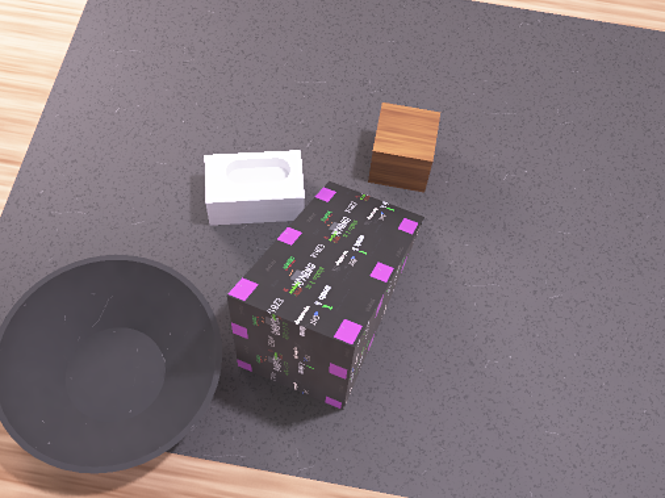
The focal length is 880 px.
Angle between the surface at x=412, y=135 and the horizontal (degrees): 0
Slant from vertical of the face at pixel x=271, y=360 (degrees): 0
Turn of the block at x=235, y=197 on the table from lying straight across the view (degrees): 5
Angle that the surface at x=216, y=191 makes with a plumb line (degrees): 90
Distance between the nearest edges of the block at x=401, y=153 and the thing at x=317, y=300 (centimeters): 1
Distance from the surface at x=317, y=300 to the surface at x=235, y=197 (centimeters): 14
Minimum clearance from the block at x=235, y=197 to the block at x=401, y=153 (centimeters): 5
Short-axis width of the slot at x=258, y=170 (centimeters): 2
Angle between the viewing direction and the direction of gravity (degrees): 27
